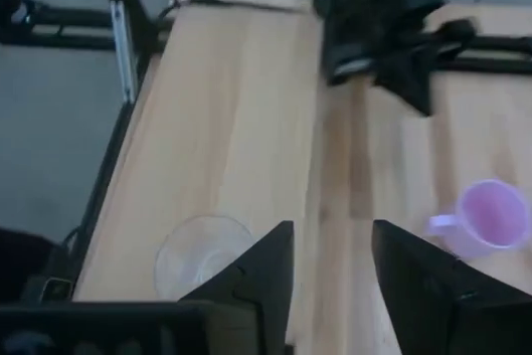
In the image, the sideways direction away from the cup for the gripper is left.
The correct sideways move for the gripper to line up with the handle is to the right.
